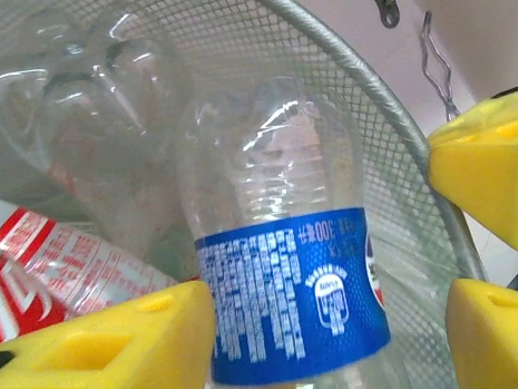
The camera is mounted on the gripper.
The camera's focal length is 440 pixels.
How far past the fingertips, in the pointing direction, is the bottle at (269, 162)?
5.4 cm.

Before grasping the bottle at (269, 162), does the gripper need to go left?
Yes.

